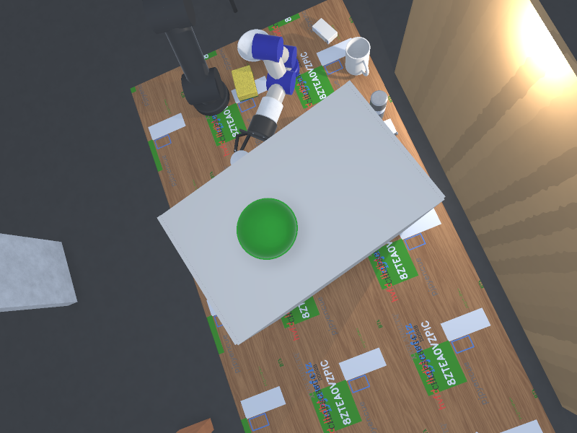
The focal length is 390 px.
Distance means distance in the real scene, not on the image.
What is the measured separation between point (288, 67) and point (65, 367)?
2061mm

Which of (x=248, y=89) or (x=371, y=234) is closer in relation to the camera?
(x=371, y=234)

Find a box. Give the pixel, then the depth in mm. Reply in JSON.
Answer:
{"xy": [324, 31], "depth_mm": 1388}

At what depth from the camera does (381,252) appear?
4.126ft

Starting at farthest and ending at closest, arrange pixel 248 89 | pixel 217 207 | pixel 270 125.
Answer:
pixel 248 89 > pixel 270 125 > pixel 217 207

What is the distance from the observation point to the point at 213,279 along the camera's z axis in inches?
31.33

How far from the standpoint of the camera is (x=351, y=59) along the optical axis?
1.282m

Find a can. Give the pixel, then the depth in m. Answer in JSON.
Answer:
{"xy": [379, 102], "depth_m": 1.203}

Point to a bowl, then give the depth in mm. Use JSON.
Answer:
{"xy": [267, 229], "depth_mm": 794}

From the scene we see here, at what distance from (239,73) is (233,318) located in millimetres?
949

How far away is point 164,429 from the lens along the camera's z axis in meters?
2.063

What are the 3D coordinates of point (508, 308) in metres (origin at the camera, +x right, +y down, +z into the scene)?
(1.104, 0.462, 1.938)

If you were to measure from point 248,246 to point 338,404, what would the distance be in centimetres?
72.0

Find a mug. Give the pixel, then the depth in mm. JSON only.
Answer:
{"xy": [357, 51], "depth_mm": 1360}

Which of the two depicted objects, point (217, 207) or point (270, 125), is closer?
point (217, 207)

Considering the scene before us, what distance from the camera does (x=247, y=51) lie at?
1437mm

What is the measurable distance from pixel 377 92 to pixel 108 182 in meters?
1.793

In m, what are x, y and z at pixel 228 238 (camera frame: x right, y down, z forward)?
(-0.126, 0.046, 0.806)

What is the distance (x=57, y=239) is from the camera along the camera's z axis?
7.638 feet

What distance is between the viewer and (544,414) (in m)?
1.122

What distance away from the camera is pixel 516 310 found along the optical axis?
6.236 ft
